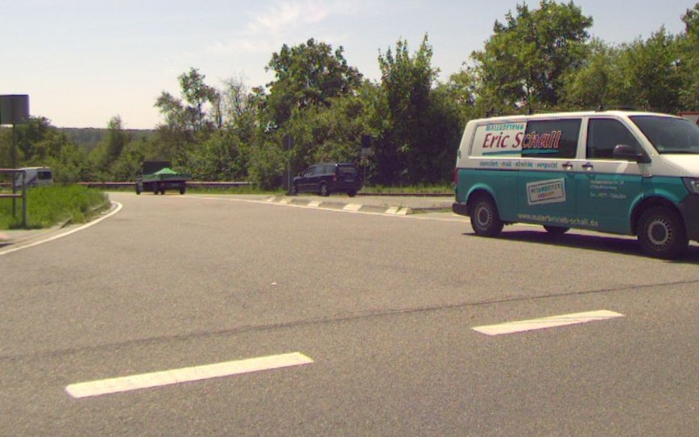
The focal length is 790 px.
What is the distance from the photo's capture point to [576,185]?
443 inches

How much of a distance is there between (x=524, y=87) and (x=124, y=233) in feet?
124

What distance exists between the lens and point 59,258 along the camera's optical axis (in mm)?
9578

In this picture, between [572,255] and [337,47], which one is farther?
[337,47]

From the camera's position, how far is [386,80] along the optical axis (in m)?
40.3

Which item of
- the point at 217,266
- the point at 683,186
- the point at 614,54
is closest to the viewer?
the point at 217,266

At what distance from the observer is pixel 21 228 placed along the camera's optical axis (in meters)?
14.0

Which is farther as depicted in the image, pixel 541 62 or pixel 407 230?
pixel 541 62

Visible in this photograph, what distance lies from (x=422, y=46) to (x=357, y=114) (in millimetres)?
5448

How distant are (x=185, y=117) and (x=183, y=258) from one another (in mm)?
59330

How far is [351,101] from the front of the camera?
43.8 metres

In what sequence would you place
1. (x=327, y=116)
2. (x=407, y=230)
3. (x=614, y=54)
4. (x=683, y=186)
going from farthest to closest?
1. (x=327, y=116)
2. (x=614, y=54)
3. (x=407, y=230)
4. (x=683, y=186)

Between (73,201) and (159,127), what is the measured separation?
52.4 metres

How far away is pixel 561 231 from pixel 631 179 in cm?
259

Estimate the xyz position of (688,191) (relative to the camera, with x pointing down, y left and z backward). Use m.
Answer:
(-0.32, -4.20, -9.83)

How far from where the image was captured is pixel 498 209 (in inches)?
500

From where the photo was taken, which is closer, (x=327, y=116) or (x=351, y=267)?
(x=351, y=267)

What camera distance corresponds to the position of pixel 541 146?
38.7 feet

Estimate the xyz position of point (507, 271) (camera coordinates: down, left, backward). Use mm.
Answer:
(530, -1678, -8473)

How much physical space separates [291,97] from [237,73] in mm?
15356

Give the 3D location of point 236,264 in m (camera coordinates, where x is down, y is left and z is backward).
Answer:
(0.49, 1.28, -9.06)

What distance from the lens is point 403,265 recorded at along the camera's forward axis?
8.97m

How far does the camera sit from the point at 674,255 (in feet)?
32.4
